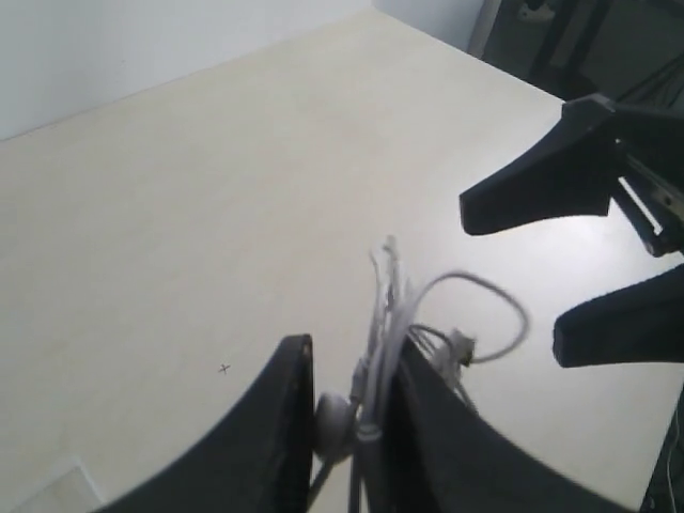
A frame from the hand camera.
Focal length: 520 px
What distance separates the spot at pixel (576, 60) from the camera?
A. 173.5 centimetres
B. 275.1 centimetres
B

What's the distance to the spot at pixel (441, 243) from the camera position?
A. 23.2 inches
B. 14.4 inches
A

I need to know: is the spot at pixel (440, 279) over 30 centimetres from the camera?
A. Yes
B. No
A

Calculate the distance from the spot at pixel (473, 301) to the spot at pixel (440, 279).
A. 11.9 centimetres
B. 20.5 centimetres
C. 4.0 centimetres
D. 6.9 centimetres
C

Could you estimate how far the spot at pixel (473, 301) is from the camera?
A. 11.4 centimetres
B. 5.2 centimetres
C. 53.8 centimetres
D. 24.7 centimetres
C

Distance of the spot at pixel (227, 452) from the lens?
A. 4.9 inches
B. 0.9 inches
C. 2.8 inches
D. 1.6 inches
C

